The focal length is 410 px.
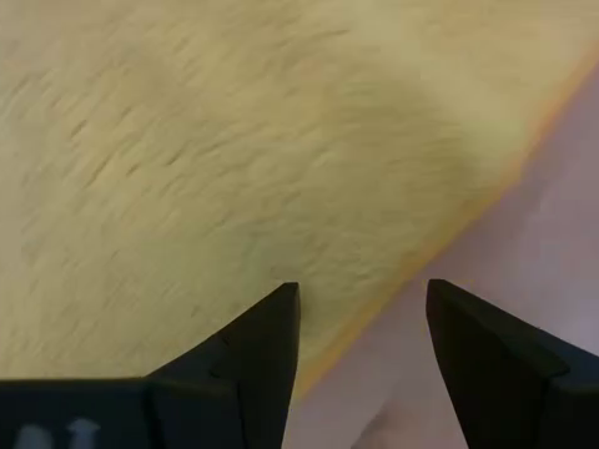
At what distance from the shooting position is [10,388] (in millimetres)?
36

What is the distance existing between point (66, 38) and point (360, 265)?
9.3 cm

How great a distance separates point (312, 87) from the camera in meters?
0.11

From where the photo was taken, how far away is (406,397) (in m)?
0.12

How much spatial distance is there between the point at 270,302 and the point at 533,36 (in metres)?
0.10

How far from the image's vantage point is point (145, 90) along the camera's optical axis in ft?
0.34

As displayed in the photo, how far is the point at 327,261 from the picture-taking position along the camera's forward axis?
0.366ft

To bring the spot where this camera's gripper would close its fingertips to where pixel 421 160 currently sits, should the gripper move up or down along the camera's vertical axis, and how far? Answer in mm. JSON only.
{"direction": "up", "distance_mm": 38}

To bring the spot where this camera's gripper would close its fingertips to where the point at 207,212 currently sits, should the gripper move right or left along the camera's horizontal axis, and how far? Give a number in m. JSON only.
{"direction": "left", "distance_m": 0.041}

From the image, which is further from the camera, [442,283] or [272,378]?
[442,283]

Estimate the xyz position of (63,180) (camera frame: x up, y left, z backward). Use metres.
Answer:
(0.011, 0.060, -0.107)

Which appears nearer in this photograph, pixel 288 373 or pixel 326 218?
pixel 288 373

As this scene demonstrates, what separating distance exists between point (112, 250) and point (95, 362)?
32mm

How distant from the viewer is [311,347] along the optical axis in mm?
115

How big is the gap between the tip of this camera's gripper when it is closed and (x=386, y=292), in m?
0.009

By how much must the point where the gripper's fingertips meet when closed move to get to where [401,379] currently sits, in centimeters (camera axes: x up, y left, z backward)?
(-2.5, -1.3, -0.8)

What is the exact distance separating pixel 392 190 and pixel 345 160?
0.01 meters

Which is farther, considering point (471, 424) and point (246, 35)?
point (246, 35)

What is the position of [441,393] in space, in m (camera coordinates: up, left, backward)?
(-0.050, -0.042, -0.117)

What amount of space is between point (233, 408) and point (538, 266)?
3.88 inches

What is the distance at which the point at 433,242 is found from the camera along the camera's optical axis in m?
0.11

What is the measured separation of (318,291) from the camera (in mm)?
113

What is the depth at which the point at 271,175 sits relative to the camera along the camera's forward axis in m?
0.11

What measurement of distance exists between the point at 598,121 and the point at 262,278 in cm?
10.4

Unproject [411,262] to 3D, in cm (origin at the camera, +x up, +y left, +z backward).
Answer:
(-1.1, -3.2, -11.2)
